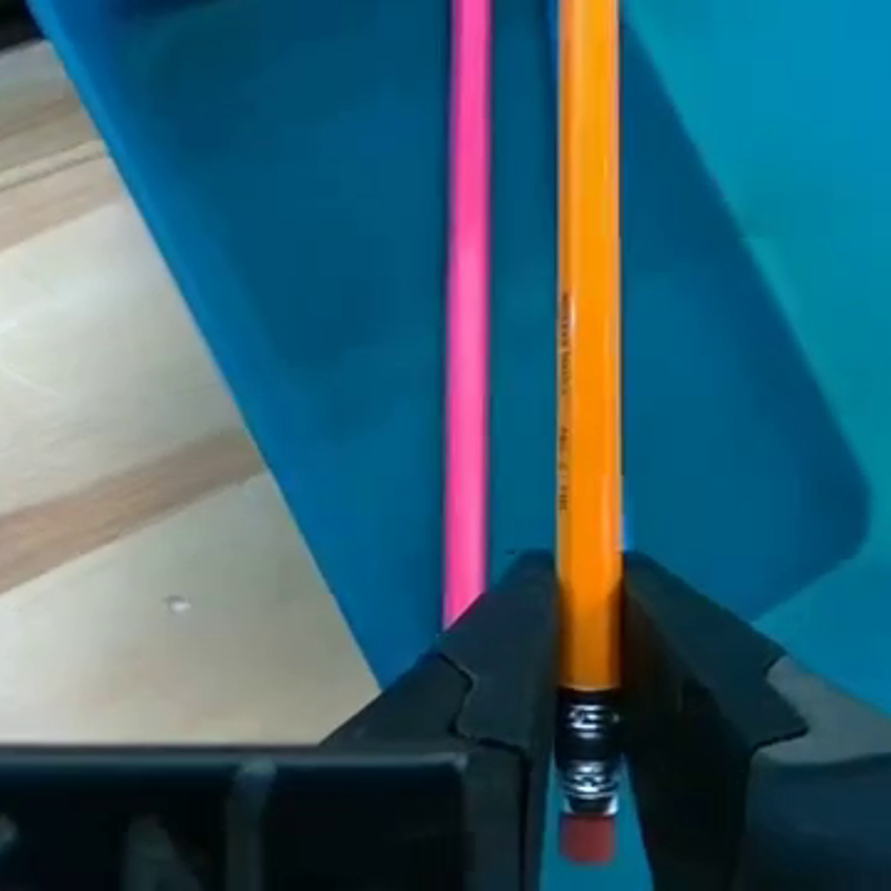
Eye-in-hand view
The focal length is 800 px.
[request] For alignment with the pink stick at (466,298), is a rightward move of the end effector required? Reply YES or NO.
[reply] NO
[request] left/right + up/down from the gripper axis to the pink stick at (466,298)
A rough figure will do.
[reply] 2 centimeters left, 3 centimeters up
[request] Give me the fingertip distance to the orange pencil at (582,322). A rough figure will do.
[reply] 4 centimeters
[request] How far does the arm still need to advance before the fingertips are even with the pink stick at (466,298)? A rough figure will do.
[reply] 7 centimeters
